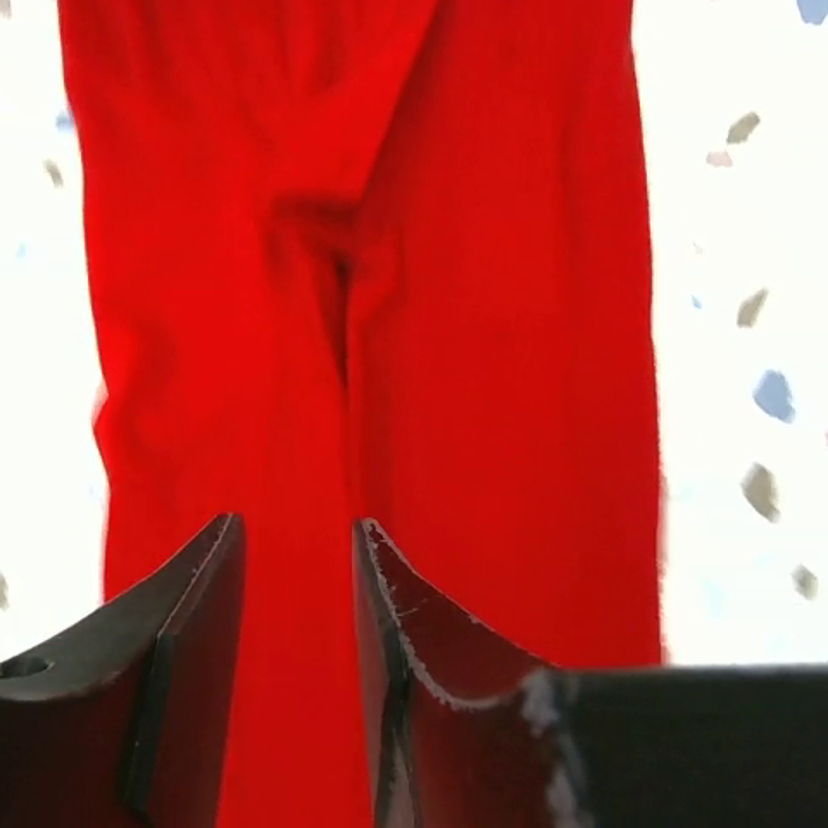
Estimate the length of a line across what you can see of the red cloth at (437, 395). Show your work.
Real size ~ 20.7 cm
Opposite edges: (97, 422), (653, 378)
Size in pixels = sqrt((653 - 97)**2 + (422 - 378)**2) = 558 px
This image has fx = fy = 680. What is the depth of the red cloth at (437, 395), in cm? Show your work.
Depth = focal length * real size / size in pixels = 680 * 20.7 / 558 = 25.2 cm
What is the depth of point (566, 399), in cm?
23.2
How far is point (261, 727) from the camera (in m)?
0.248
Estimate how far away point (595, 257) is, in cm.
23.1
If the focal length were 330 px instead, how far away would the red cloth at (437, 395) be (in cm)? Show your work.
Depth = focal length * real size / size in pixels = 330 * 20.7 / 558 = 12.2 cm
